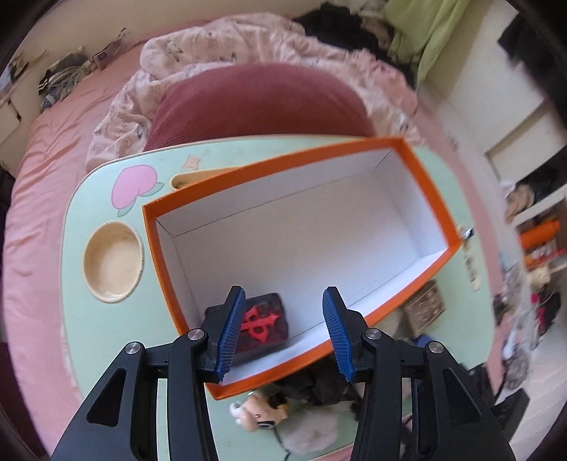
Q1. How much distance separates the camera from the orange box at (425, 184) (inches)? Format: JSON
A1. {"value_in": 7.2}

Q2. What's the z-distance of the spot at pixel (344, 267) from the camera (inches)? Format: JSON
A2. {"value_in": 7.8}

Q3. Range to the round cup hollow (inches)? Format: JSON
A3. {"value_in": 6.7}

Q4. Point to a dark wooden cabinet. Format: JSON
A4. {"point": null}

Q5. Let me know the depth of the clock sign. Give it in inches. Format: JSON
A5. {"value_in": null}

